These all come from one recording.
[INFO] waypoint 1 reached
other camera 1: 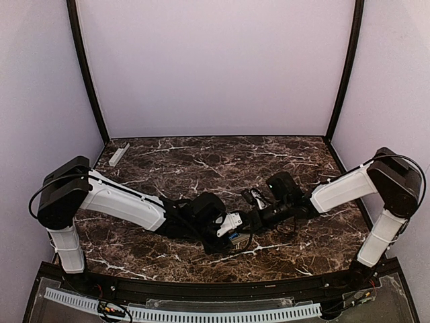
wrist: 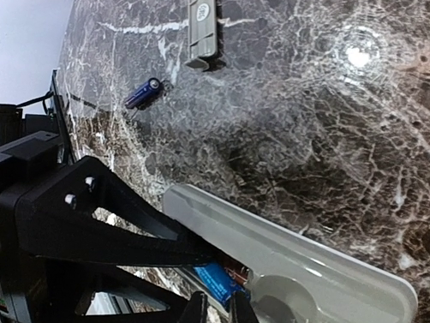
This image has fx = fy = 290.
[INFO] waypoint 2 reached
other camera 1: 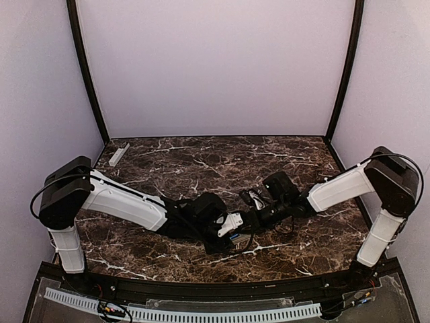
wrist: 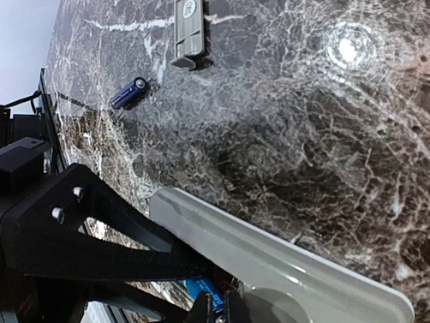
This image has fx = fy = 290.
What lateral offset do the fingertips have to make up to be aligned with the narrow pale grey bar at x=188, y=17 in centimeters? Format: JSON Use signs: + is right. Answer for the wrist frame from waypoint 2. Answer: {"right_cm": -1.7}
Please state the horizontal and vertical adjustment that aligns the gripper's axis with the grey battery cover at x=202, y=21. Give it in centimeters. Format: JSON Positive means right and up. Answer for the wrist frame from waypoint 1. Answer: {"right_cm": -1.0, "up_cm": 8.8}
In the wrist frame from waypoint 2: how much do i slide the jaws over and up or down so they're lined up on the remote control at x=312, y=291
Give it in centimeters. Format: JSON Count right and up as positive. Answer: {"right_cm": 3.0, "up_cm": 1.2}
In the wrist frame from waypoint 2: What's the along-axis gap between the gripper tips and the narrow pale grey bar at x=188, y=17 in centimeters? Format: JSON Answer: {"result_cm": 10.5}
